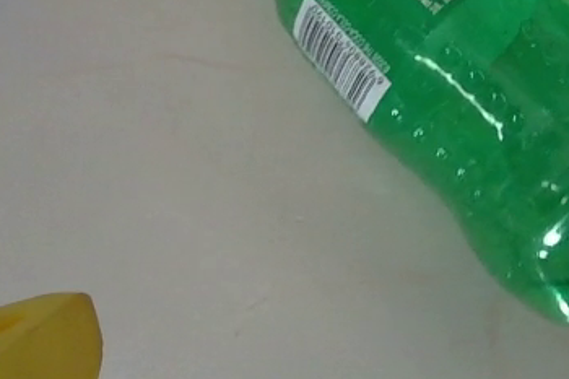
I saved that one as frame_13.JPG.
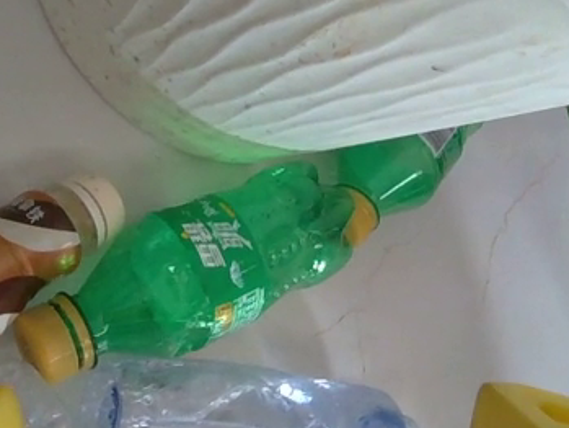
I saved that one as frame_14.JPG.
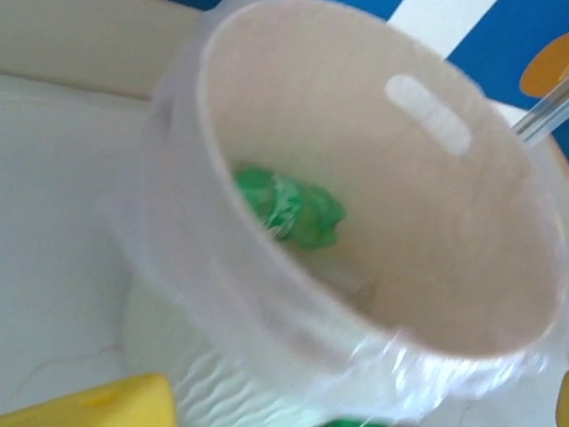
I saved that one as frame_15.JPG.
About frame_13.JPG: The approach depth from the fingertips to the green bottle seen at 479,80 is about 57 mm.
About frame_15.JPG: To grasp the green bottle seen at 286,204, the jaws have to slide left.
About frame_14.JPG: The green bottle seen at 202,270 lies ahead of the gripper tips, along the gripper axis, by 146 mm.
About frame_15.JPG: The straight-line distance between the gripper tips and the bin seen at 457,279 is 318 mm.
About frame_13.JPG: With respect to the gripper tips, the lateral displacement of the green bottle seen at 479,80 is 22 mm to the right.
